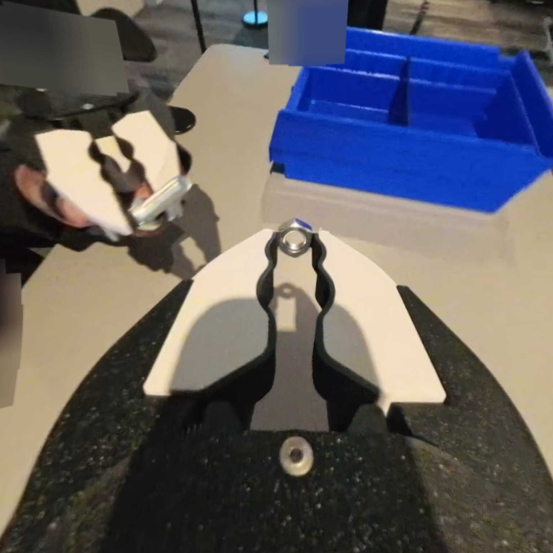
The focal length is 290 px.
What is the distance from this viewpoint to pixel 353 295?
8.6 cm

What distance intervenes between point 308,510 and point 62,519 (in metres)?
0.035

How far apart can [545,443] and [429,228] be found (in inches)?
8.50

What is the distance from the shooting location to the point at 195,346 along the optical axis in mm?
74

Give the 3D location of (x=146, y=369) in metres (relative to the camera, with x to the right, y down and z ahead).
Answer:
(-0.029, 0.020, 0.070)

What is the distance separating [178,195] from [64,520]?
125 mm

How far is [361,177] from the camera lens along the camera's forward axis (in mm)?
336

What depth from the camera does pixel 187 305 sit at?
3.37 inches

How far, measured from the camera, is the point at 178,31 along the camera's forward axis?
219.7cm

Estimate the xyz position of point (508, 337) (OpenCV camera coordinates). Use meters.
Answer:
(0.221, 0.056, 0.270)

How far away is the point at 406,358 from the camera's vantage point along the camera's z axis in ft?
0.227

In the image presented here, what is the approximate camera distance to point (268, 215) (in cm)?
34.3

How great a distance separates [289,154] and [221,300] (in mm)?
286

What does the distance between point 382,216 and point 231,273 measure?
0.291 meters

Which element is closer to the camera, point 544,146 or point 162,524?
point 162,524

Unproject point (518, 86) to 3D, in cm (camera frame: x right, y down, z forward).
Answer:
(31.0, -24.4, 33.3)

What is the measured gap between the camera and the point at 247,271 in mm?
98

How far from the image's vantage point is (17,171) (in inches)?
9.49

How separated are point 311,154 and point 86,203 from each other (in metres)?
0.238
